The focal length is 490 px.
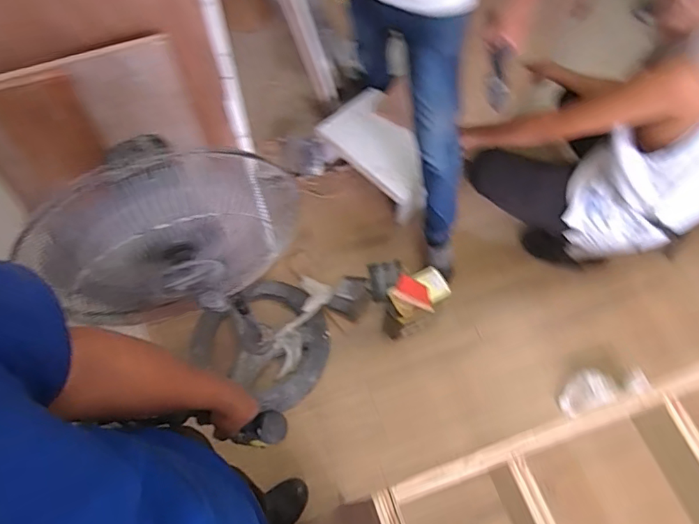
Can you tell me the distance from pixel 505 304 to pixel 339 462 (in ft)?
2.375

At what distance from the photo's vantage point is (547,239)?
5.211ft

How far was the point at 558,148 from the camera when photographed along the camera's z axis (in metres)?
1.426

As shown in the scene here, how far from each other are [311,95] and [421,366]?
1133 mm

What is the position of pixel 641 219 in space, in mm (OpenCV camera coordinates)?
(776, -112, 1299)

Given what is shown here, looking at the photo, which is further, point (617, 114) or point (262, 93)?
point (262, 93)

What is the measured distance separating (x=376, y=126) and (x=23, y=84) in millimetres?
1047

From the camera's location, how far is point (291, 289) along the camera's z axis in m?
1.533

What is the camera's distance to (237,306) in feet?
3.981

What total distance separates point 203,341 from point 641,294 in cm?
137.5

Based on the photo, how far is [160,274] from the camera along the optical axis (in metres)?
0.692

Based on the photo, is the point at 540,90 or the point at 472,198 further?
the point at 540,90

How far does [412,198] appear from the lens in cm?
160.3

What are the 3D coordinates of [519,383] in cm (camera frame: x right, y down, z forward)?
(51.8, 37.2, 149.6)

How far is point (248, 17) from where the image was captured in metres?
1.872

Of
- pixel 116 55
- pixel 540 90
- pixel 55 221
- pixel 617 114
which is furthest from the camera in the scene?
pixel 540 90

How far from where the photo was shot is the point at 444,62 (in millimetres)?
1134

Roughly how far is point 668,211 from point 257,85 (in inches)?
57.91

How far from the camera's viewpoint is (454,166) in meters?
1.349

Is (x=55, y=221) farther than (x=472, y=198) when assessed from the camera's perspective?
No

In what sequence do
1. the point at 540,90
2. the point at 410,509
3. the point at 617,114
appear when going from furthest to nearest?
the point at 540,90, the point at 410,509, the point at 617,114

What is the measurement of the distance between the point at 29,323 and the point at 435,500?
1.261 m

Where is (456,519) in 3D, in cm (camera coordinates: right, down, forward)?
(28.5, 68.4, 130.2)
